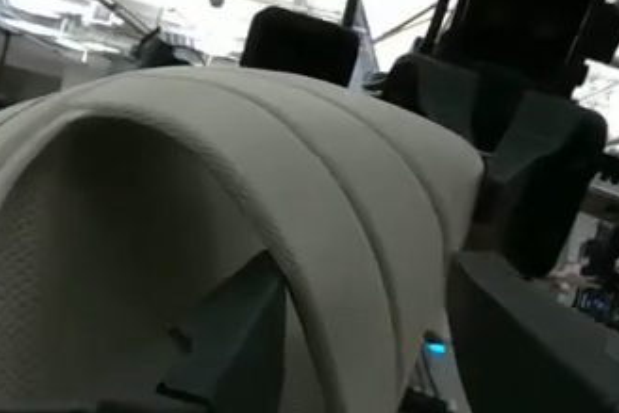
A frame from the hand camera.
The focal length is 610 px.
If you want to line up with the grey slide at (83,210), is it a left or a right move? Going by the photo, left.
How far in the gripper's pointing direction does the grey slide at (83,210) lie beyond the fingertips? That'd be 0.7 centimetres.
